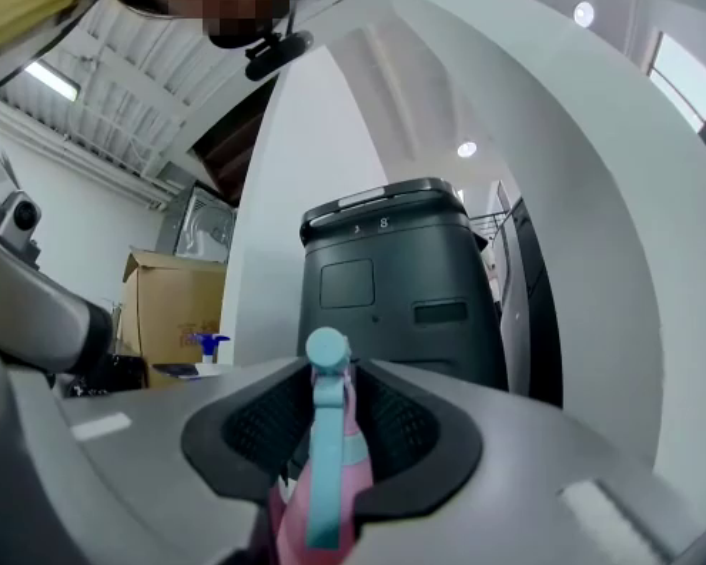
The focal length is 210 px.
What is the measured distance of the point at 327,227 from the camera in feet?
2.034

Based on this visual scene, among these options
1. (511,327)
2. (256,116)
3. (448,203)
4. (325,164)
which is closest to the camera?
(448,203)

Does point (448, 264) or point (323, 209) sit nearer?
point (448, 264)

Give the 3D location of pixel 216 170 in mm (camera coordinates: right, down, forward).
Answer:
(-1514, -1218, 1904)

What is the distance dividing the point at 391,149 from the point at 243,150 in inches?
170.59

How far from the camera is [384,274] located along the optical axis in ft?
1.713

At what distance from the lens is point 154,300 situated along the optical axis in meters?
0.550

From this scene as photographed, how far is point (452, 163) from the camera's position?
5137 millimetres

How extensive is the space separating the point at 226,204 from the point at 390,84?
14.365 feet

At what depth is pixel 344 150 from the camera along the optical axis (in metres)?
1.588

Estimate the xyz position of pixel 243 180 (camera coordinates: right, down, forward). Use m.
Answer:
(-1.197, -1.100, 2.000)

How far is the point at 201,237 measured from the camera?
1.282 meters

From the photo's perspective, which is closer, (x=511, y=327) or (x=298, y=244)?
(x=511, y=327)

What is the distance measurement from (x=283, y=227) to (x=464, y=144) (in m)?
5.684

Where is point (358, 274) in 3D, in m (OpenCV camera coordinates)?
(0.015, -0.020, 0.548)

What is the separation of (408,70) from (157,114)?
442.4 centimetres

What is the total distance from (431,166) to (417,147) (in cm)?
76.2

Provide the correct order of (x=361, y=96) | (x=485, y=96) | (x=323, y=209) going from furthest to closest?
(x=361, y=96) → (x=323, y=209) → (x=485, y=96)

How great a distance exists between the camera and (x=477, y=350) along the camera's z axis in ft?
1.393

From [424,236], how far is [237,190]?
2.325 meters

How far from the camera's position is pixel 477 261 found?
1.618 feet

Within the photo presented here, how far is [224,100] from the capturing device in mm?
1170

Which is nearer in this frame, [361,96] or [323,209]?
[323,209]
